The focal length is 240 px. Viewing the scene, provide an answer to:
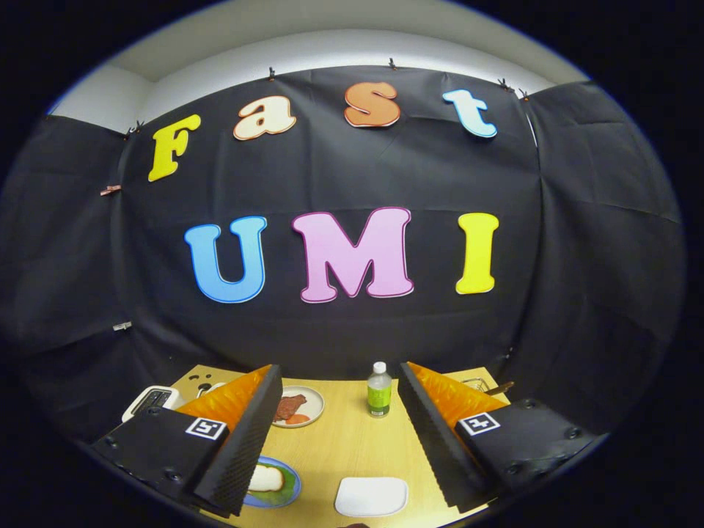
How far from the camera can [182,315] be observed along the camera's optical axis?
759 millimetres

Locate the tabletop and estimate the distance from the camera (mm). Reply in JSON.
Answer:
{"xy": [342, 447], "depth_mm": 399}

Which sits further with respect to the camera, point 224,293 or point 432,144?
point 224,293

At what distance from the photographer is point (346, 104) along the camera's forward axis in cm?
64.9

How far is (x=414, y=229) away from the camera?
0.70 m

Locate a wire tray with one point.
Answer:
(477, 383)

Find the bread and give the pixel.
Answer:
[266, 479]

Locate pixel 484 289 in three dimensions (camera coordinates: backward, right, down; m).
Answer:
(-0.728, 0.452, 0.094)

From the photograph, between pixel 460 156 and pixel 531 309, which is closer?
pixel 460 156

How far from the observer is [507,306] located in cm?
73.8

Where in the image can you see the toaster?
(152, 400)

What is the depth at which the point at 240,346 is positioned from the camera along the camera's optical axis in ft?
2.50

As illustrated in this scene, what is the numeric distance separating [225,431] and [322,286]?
0.66 meters

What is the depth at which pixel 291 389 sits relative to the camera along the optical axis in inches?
25.06

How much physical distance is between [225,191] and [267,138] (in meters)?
0.24

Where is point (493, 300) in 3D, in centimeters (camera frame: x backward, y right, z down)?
(-73.2, 49.6, 13.9)

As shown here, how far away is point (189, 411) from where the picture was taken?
69 mm

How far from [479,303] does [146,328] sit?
4.485 ft

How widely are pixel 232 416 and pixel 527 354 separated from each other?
105.2 centimetres

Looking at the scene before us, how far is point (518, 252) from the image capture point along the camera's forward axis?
0.71 metres
